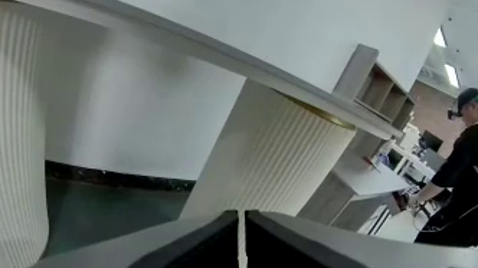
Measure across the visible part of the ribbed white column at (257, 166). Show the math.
True span ≈ 24.7 cm
Edges: (214, 145), (311, 193)
Span in pixels = √((311 - 214)² + (193 - 145)²) = 108 px
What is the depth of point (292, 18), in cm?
77.1
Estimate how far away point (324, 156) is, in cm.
40.6
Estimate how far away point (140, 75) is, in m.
0.679
